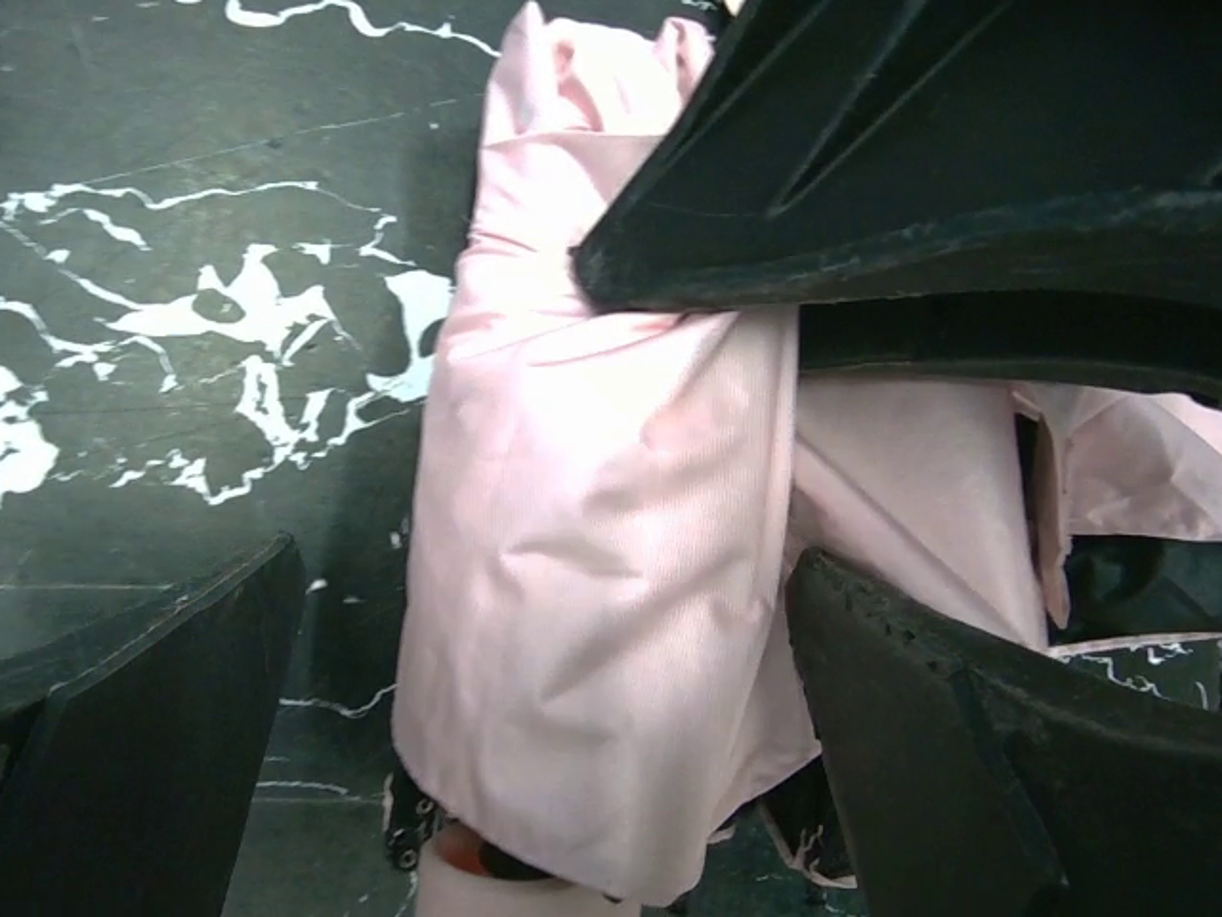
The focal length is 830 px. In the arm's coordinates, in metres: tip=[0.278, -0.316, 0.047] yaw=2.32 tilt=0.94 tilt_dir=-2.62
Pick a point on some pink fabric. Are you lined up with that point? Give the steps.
Pink fabric: pixel (642, 463)
Where the gripper would land, going straight down: (539, 564)
Offset right in the picture ≈ 0.005 m
Offset up in the picture ≈ 0.017 m
Picture right, in the arm's axes = (cos(yaw), sin(yaw)) = (cos(2.32), sin(2.32)) = (-0.681, 0.732)
Picture up, in the arm's axes = (-sin(yaw), cos(yaw)) = (-0.732, -0.681)
Move = offset right × picture right + offset up × picture up = 0.005 × (-0.681, 0.732) + 0.017 × (-0.732, -0.681) = (-0.016, -0.008) m
Goal = tip + move = (0.278, -0.316) + (-0.016, -0.008) = (0.262, -0.324) m
Distance to move = √((-0.016)² + (-0.008)²) = 0.018 m
Lined up (within 0.02 m)? 0.018 < 0.02, so yes
